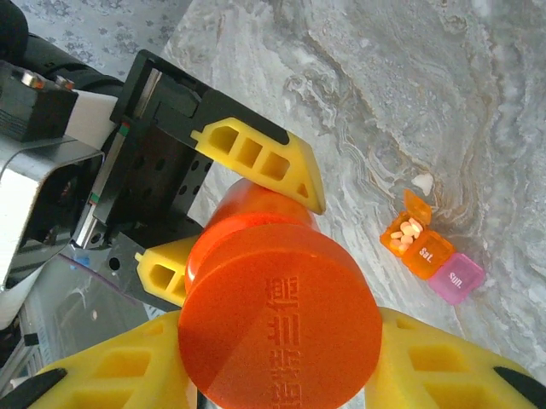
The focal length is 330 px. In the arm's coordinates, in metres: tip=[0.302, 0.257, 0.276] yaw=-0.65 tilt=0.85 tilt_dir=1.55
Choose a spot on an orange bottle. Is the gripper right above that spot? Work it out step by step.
Orange bottle: at (279, 325)
Going straight down, the gripper lands at: (277, 330)
Gap right in the image ≈ 0.010 m
Gap up in the image ≈ 0.004 m
Image right, in the arm's axes = (cos(yaw), sin(yaw)) = (cos(-0.65), sin(-0.65)) = (0.796, -0.605)
Image up, in the arm's axes = (-sin(yaw), cos(yaw)) = (0.605, 0.796)
Move = gap right * image right + gap up * image up = 0.010 * (0.796, -0.605) + 0.004 * (0.605, 0.796) = (0.010, -0.003) m
Goal = tip + move = (0.302, 0.257) + (0.010, -0.003) = (0.312, 0.254) m
Distance to move = sqrt(0.010^2 + (-0.003)^2) = 0.010 m
Lined up (within 0.02 m)? 0.010 < 0.02, so yes
